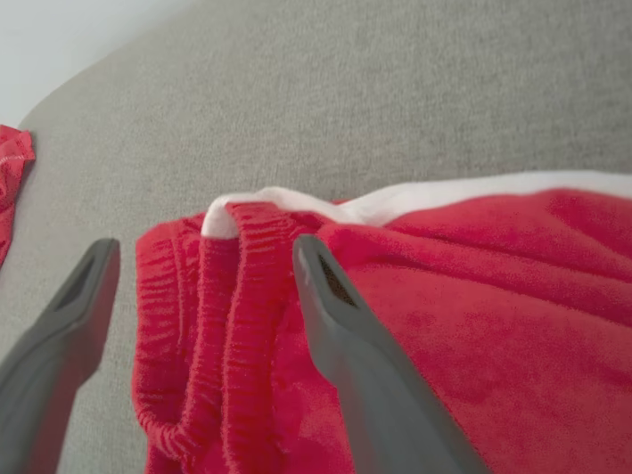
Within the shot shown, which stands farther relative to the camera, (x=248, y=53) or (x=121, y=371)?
(x=248, y=53)

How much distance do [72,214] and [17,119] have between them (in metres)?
0.460

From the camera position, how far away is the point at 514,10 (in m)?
0.182

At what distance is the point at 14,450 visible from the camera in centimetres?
5.6

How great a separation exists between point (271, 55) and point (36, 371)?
217mm

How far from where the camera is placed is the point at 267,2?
26.6 cm

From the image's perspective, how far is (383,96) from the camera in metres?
0.195

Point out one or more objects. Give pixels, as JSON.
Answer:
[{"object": "ribbed waistband", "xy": [194, 348]}]

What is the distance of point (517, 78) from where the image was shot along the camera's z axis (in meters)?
0.171

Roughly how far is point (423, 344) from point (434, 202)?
1.90 inches

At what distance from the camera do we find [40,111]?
42.7cm

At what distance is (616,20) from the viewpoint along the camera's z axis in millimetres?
163

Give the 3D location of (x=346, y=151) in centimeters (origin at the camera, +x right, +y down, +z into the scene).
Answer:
(1.2, -3.7, 19.4)

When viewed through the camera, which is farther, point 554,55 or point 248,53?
point 248,53

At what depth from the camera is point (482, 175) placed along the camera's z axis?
0.535 ft

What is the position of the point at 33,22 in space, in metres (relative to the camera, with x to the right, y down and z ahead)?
(-0.324, -0.252, 0.452)

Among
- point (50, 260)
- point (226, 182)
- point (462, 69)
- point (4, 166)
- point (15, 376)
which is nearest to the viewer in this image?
point (15, 376)

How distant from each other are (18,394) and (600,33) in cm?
19.6
